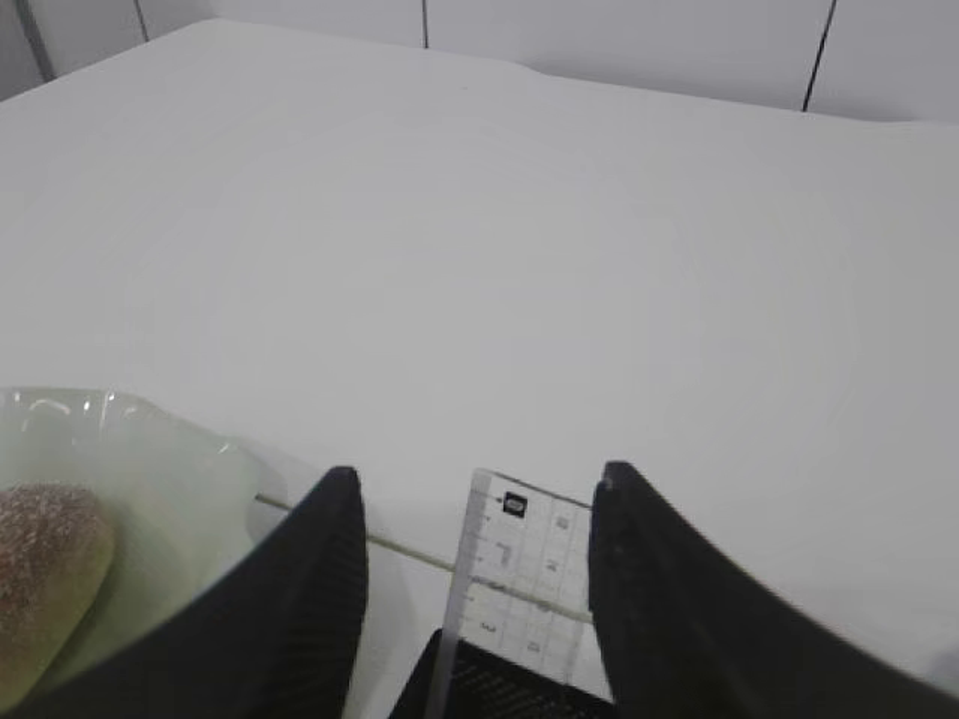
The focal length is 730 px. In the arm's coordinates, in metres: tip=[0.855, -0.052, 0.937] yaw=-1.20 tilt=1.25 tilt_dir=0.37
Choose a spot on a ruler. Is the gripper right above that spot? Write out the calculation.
Ruler: pixel (517, 590)
Spot straight below the gripper: (474, 643)
Offset right in the picture ~ 0.010 m
Offset up in the picture ~ 0.006 m
Picture right, in the arm's axes = (cos(yaw), sin(yaw)) = (cos(-1.20), sin(-1.20)) = (0.362, -0.932)
Picture up, in the arm's axes = (-sin(yaw), cos(yaw)) = (0.932, 0.362)
Move = offset right * picture right + offset up * picture up = 0.010 * (0.362, -0.932) + 0.006 * (0.932, 0.362) = (0.009, -0.007) m
Target = tip + move = (0.855, -0.052) + (0.009, -0.007) = (0.864, -0.059) m
Length of the move = sqrt(0.009**2 + (-0.007)**2) = 0.011 m
Lined up (within 0.02 m)? 0.011 < 0.02, so yes
